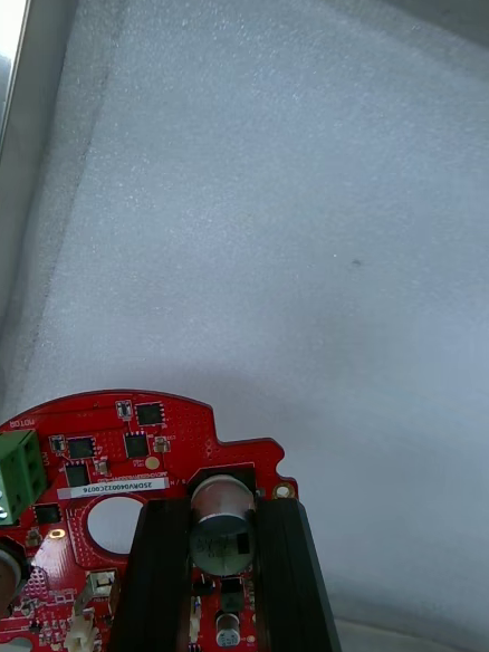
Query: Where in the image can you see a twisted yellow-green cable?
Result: Can't see any twisted yellow-green cable.
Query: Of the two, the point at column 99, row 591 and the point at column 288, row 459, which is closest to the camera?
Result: The point at column 99, row 591.
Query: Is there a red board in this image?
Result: Yes.
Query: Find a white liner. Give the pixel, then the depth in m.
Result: column 303, row 237, 0.149 meters
